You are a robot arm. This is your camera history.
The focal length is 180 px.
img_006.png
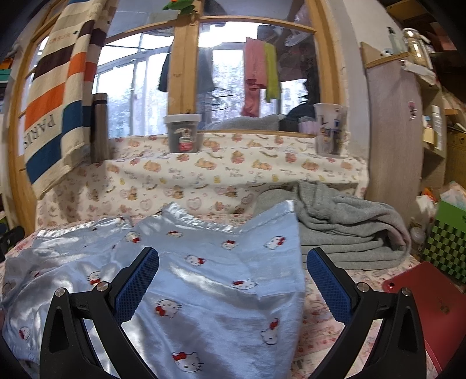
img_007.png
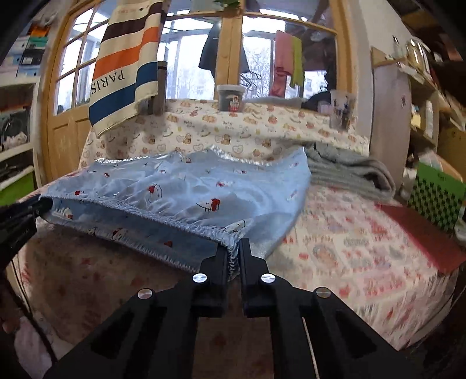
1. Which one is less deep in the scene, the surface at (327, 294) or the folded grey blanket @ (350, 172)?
the surface at (327, 294)
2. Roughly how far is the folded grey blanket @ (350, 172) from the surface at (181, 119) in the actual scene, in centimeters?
52.6 cm
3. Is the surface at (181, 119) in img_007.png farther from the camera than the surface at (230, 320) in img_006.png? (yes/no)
yes
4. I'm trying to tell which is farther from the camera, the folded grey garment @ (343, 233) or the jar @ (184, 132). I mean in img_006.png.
the jar
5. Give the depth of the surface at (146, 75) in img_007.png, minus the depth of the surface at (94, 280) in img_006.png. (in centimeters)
20.7 cm
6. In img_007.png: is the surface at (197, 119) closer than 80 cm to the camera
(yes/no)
yes
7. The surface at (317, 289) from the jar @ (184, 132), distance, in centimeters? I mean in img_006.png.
43.0 cm
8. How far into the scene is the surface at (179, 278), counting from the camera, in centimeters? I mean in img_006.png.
21.2 cm
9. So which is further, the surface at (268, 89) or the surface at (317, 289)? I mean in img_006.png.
the surface at (268, 89)
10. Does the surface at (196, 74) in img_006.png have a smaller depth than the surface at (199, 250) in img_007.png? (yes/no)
no
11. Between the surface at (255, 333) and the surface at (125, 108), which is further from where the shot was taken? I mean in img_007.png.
the surface at (125, 108)
